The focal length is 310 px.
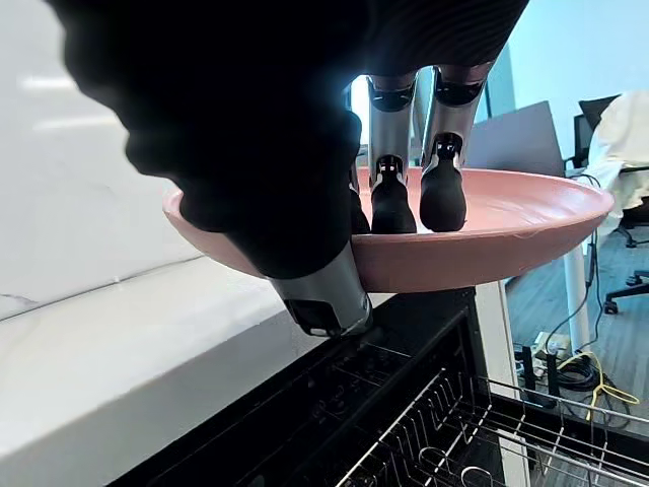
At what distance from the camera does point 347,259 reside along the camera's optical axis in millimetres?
79

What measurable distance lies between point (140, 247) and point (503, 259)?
1.840ft

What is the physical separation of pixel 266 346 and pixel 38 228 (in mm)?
456

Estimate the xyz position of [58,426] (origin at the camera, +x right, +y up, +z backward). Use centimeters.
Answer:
(-11.4, -7.5, -13.3)

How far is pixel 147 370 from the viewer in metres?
0.164

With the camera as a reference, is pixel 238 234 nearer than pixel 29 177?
Yes

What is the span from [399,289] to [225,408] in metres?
0.153

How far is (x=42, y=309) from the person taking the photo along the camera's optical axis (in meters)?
0.422

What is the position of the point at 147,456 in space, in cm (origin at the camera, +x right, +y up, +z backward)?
(-8.5, -10.0, -15.3)

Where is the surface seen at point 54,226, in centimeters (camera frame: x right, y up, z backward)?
(-39.1, 4.4, -45.1)

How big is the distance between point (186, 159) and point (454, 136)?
94 millimetres

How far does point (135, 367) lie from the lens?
0.171 metres

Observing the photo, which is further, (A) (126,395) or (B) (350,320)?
(A) (126,395)

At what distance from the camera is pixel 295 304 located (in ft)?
0.272

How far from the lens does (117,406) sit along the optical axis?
145 millimetres

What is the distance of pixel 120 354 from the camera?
0.190 meters

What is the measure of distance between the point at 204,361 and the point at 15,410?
0.311ft

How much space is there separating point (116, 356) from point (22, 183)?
1.339 ft

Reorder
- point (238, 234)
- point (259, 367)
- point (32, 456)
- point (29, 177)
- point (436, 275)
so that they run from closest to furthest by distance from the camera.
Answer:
point (238, 234) < point (436, 275) < point (32, 456) < point (259, 367) < point (29, 177)

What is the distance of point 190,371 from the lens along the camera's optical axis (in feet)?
0.546

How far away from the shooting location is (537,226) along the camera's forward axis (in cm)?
8.4

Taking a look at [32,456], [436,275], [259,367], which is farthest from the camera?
[259,367]

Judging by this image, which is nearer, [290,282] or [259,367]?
[290,282]
